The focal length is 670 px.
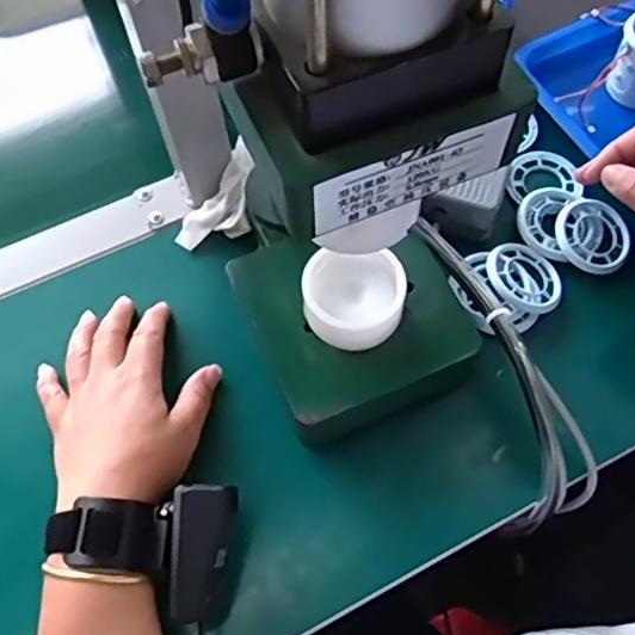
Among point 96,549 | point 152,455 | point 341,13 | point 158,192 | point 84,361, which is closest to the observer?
point 341,13

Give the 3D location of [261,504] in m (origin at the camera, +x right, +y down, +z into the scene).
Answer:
(-0.035, 0.117, 0.420)

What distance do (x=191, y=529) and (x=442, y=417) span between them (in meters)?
0.184

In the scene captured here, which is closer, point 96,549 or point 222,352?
point 96,549

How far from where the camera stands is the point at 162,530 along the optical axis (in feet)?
1.180

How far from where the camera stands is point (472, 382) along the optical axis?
1.485 feet

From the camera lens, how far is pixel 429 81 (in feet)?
0.738

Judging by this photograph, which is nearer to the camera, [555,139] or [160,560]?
[160,560]

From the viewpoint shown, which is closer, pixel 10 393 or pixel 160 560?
pixel 160 560

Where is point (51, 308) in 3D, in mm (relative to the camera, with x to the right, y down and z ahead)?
(-187, -6, 477)

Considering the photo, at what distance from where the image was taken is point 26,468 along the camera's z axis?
42.2 cm

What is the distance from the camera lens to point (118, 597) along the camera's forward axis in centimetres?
33.7

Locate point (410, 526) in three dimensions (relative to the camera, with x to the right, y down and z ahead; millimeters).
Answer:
(60, 135, 430)

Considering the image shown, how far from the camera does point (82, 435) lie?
388 millimetres

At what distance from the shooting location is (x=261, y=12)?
0.711ft

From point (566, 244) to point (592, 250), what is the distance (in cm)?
2.4

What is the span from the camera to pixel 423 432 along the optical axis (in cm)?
44.8

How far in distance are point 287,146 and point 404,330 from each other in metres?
0.211

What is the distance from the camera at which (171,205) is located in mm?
514

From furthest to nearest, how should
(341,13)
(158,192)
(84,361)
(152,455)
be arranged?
(158,192) > (84,361) > (152,455) > (341,13)

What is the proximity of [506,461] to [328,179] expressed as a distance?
0.292 meters

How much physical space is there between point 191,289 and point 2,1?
1.626 feet

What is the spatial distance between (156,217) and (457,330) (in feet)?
0.800
